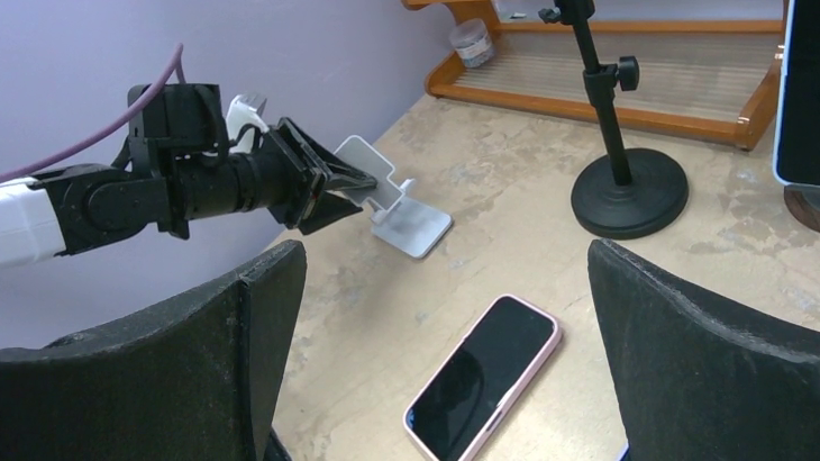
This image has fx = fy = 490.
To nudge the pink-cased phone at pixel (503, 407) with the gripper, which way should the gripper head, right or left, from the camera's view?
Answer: Right
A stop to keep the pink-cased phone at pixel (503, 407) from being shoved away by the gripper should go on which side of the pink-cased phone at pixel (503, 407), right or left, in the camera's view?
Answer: Right
